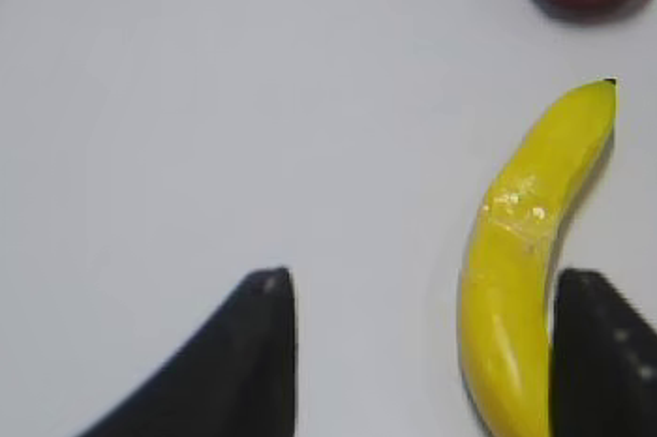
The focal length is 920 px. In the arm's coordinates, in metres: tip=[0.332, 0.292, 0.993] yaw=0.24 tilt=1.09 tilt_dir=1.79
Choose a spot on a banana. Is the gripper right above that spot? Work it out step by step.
Banana: at (524, 267)
Where the gripper would land: below the picture
Gap right in the picture ≈ 0.055 m
Gap up in the picture ≈ 0.141 m
Picture right, in the arm's axes = (cos(yaw), sin(yaw)) = (cos(0.24), sin(0.24)) = (0.971, 0.238)
Picture up, in the arm's axes = (-sin(yaw), cos(yaw)) = (-0.238, 0.971)
Move = gap right × picture right + gap up × picture up = 0.055 × (0.971, 0.238) + 0.141 × (-0.238, 0.971) = (0.020, 0.150) m
Goal = tip + move = (0.332, 0.292) + (0.020, 0.150) = (0.352, 0.442) m
Length of the move = √(0.020² + 0.150²) = 0.151 m
Lined up (within 0.02 m)? 0.151 ≥ 0.02, so no
